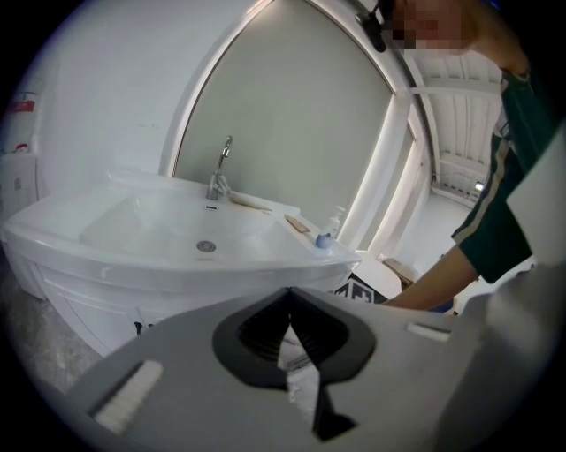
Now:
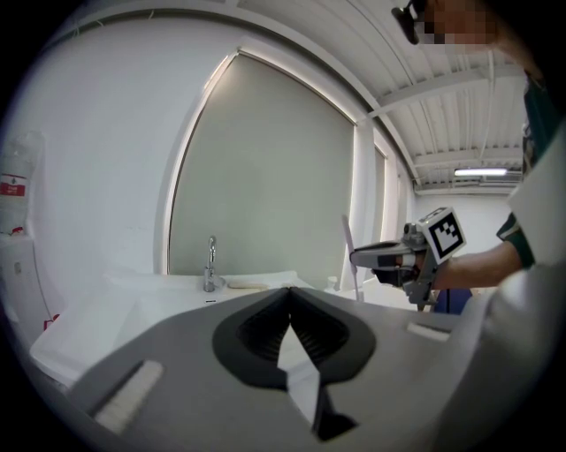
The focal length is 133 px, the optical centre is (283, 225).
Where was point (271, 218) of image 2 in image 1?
[287, 151]
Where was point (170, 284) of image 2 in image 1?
[172, 186]
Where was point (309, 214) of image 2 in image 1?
[325, 161]
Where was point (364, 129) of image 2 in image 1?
[402, 101]
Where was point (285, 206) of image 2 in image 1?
[303, 143]
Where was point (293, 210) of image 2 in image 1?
[310, 150]
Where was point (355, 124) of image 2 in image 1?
[393, 93]
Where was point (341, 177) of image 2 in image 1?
[366, 137]
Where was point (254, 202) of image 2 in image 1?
[273, 130]
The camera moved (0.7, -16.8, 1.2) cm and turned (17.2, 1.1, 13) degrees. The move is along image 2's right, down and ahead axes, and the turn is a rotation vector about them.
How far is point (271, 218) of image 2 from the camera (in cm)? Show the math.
Same point in image 1: (287, 151)
Lens distortion: too large to triangulate
Depth ≈ 87.7 cm
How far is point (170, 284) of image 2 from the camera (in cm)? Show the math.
Same point in image 1: (172, 186)
Lens distortion: too large to triangulate
Depth ≈ 42.9 cm
